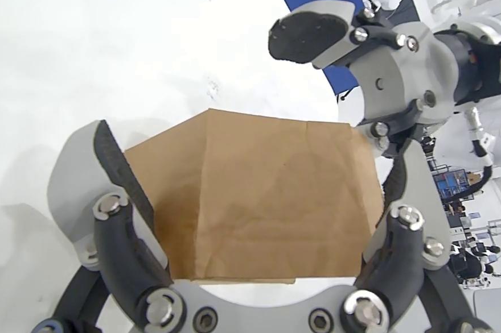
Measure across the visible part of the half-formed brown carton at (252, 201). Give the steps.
Actual size ≈ 7.9 cm
Edge pixels: (251, 281), (254, 115)
Size in pixels = sqrt((254 - 251)^2 + (281 - 115)^2) = 166 px
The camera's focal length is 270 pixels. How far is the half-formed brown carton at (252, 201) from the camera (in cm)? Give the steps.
Distance = focal length * actual size / size in pixels = 270 * 7.9 / 166 = 12.8 cm
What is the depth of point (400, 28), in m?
0.18
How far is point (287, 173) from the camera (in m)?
0.13
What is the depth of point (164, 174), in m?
0.13
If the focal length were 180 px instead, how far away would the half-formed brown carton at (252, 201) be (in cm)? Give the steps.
Distance = focal length * actual size / size in pixels = 180 * 7.9 / 166 = 8.6 cm
